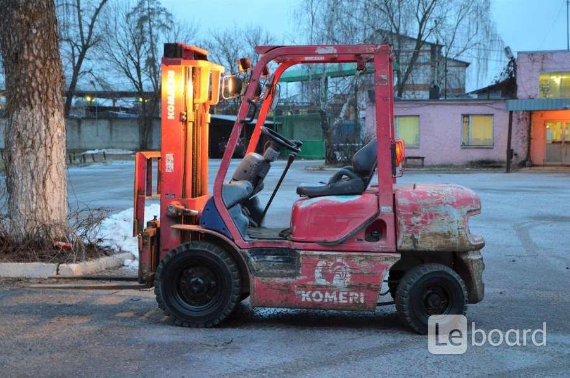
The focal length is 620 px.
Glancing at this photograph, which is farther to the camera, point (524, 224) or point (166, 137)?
point (524, 224)

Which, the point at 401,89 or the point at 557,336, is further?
the point at 401,89

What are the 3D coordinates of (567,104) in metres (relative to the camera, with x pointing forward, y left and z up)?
(30.97, -14.14, 4.24)

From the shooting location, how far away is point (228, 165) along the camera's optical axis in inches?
226

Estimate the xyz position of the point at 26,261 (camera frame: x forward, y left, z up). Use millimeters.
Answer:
(7848, 3286, -921)

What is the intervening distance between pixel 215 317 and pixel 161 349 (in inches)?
29.0

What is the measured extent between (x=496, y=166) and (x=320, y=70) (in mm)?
11013

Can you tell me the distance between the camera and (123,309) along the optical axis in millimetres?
6277

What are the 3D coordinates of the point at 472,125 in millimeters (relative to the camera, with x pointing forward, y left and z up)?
(34469, -10476, 3516)

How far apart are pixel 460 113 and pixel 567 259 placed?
26.3 m

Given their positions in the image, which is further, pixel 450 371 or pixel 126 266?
pixel 126 266

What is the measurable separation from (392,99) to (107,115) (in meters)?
53.3

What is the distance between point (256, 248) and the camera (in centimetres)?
558

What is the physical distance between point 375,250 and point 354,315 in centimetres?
107

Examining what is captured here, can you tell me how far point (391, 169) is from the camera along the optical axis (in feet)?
17.9

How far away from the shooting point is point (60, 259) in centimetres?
796

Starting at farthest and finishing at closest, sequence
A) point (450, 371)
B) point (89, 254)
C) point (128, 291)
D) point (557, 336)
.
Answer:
1. point (89, 254)
2. point (128, 291)
3. point (557, 336)
4. point (450, 371)

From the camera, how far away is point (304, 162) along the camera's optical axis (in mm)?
41719

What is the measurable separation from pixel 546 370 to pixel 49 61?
7.01 metres

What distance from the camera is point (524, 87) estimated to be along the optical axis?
33.6 m

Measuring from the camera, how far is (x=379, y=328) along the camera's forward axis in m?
5.74

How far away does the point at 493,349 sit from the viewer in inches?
201

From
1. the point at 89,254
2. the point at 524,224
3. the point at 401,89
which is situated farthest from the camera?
the point at 401,89
